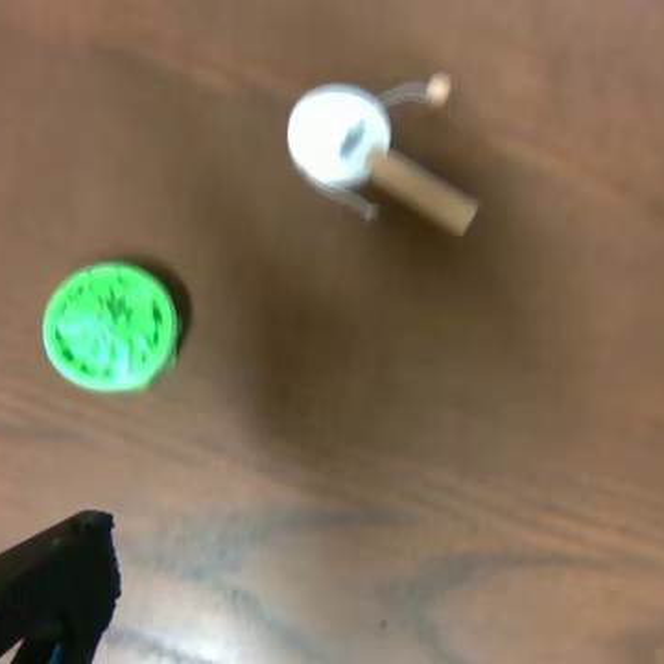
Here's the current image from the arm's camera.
**Question:** If the white round drum toy got shoved away from the ribbed green plastic disc, would it move to the right from the camera's view?
**Answer:** Yes

**Question:** If image x increased to the left instead, would the x of the white round drum toy minus the x of the ribbed green plastic disc be negative or positive?
**Answer:** Negative

**Question:** After a quarter turn clockwise of the image, which of the white round drum toy or the ribbed green plastic disc lies closer to the right edge?
**Answer:** The white round drum toy

